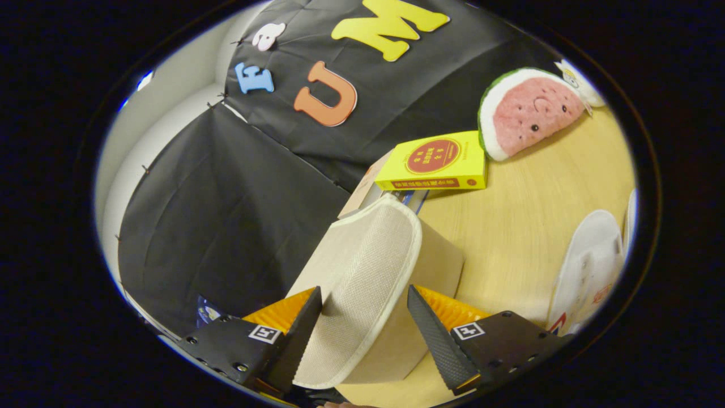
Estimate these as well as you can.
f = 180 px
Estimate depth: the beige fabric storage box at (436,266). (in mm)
It's roughly 181mm from the lens.
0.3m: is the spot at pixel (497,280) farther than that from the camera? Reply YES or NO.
NO
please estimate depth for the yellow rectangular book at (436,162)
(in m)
0.365m or so.
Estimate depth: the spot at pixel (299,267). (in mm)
Roughly 905mm from the viewpoint.
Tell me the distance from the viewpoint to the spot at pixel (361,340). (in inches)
Around 4.0in.
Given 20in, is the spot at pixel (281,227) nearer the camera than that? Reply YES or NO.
NO
